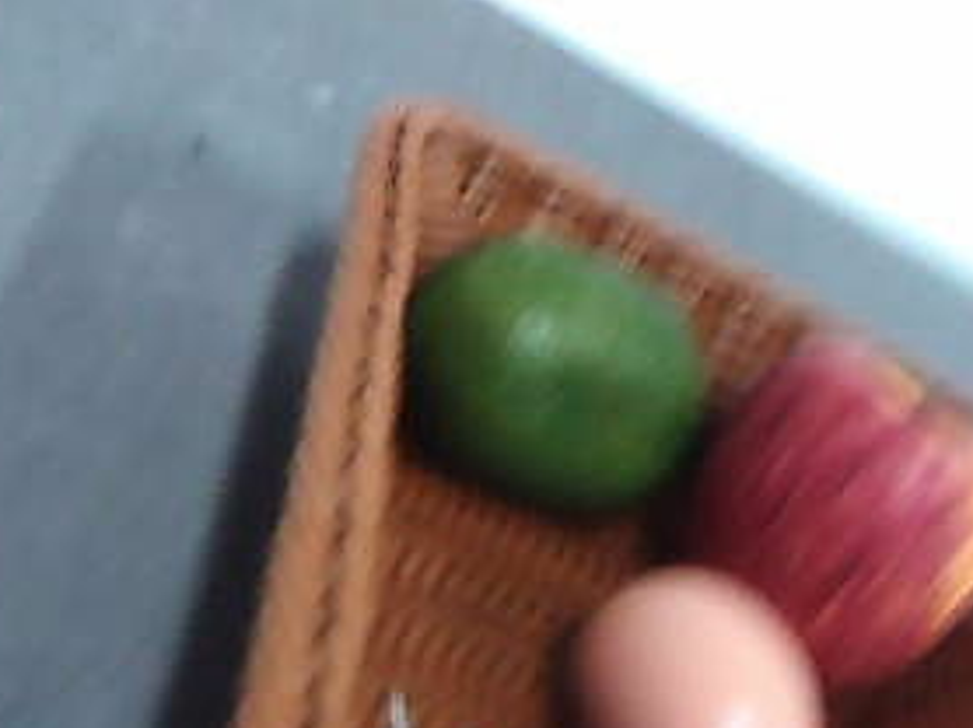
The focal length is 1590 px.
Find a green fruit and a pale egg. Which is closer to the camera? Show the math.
Green fruit: pixel (551, 369), depth: about 34.7 cm
Pale egg: pixel (705, 698), depth: about 29.9 cm
Comparison: 29.9 < 34.7
Closer: pale egg
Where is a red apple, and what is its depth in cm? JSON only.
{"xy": [855, 509], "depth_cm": 34.9}
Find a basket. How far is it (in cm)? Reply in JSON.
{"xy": [327, 551], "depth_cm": 23.8}
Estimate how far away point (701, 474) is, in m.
0.37
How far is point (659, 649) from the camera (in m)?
0.31
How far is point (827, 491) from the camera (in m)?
0.35
